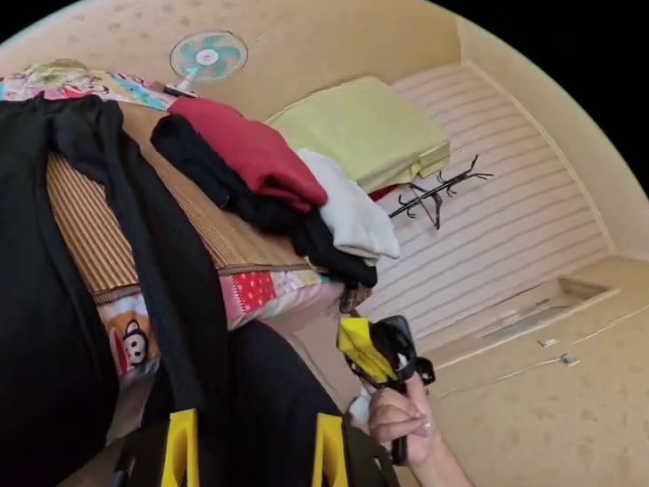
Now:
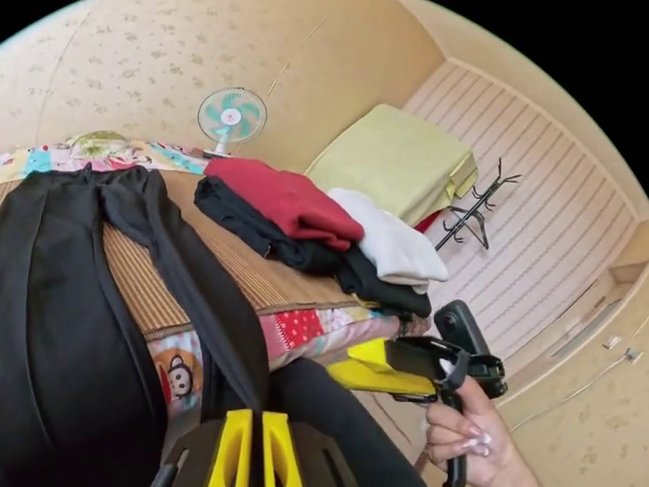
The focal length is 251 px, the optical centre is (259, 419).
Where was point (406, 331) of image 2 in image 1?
[349, 297]
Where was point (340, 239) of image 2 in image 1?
[302, 201]
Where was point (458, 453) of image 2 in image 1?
[404, 433]
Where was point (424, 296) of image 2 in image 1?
[373, 268]
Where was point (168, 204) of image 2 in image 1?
[125, 138]
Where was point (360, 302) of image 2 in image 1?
[311, 266]
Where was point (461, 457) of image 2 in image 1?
[405, 436]
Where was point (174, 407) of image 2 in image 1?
[128, 378]
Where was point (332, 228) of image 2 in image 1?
[297, 190]
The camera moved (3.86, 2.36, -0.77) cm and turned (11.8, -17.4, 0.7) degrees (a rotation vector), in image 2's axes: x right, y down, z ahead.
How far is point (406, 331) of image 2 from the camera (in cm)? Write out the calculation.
Match in image 1: (349, 297)
Lens distortion: too large to triangulate
Depth: about 68.1 cm
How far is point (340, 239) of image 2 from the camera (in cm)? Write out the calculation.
Match in image 1: (302, 201)
Lens distortion: too large to triangulate
Depth: about 43.8 cm
